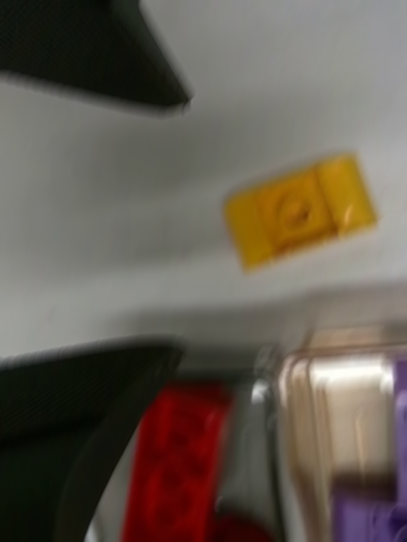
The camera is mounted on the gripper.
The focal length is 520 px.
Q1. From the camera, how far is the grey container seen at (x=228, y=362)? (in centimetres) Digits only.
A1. 24.6

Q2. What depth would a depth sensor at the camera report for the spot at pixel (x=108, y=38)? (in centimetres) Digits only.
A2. 9.7

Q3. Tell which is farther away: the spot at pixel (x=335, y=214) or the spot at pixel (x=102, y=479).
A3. spot at pixel (x=335, y=214)

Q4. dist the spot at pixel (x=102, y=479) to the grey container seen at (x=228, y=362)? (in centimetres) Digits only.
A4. 15.9

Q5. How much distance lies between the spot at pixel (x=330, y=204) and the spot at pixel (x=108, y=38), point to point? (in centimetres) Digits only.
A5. 13.7

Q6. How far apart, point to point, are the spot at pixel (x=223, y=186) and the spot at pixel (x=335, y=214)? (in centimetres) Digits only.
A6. 5.7

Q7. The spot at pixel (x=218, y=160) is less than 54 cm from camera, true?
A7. yes

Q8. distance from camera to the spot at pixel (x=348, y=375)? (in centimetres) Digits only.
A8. 23.1

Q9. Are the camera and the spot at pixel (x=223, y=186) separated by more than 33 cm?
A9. no

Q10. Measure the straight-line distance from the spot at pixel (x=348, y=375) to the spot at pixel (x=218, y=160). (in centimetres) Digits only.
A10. 11.4

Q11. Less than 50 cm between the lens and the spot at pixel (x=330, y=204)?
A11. yes

